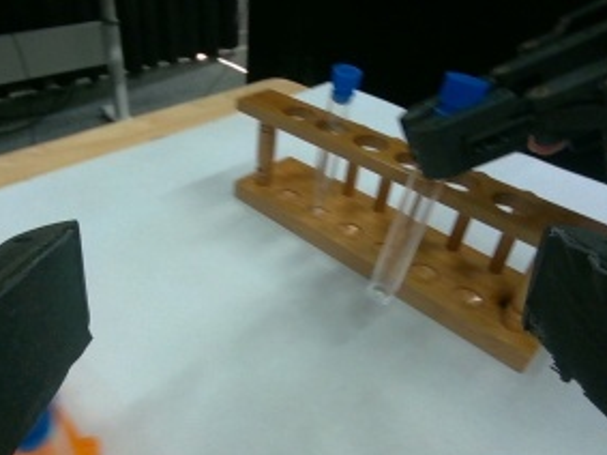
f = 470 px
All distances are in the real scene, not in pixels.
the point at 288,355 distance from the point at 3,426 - 209 mm
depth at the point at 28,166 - 428 mm
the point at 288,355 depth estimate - 264 mm
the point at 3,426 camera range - 62 mm
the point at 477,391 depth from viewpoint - 260 mm
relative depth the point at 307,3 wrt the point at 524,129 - 1114 mm
